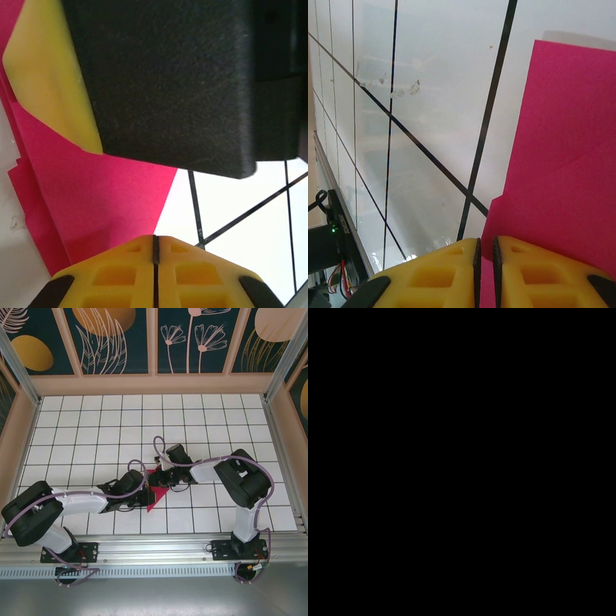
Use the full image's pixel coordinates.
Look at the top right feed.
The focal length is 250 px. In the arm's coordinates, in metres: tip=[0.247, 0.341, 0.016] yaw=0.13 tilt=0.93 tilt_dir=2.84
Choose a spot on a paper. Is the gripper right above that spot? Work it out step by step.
Paper: at (598, 148)
Spot straight below the gripper: (493, 248)
Gap right in the image ≈ 0.038 m
Gap up in the image ≈ 0.039 m
Image right, in the arm's axes = (cos(yaw), sin(yaw)) = (cos(0.13), sin(0.13)) = (0.992, 0.130)
Image up, in the arm's axes = (-sin(yaw), cos(yaw)) = (-0.130, 0.992)
Move = gap right * image right + gap up * image up = 0.038 * (0.992, 0.130) + 0.039 * (-0.130, 0.992) = (0.033, 0.044) m
New position = tip + move = (0.247, 0.341) + (0.033, 0.044) = (0.280, 0.385) m
Distance to move = sqrt(0.033^2 + 0.044^2) = 0.055 m
Lined up (within 0.02 m)? 0.055 >= 0.02, so no
